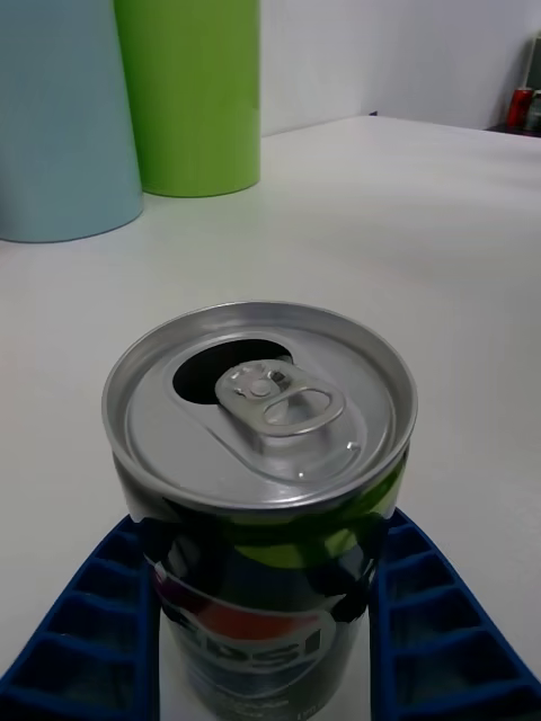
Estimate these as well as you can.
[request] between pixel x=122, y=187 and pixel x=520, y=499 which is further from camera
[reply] Pixel x=122, y=187 is the more distant one.
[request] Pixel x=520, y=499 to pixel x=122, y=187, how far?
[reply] Estimated: 38.6 cm.
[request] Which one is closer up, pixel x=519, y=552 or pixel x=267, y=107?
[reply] Pixel x=519, y=552, by the look of it.
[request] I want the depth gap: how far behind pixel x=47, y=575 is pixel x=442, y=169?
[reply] About 40.9 cm further away.
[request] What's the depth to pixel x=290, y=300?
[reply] Depth: 29.9 cm.
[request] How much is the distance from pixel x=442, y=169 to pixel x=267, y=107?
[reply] Around 30.6 cm.
